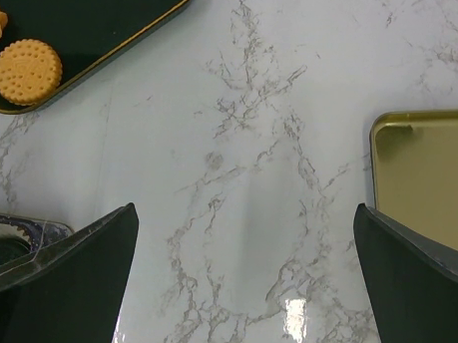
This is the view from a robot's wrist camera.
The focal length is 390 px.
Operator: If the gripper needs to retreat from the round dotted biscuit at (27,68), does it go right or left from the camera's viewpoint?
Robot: right
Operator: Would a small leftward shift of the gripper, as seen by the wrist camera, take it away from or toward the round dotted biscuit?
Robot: toward
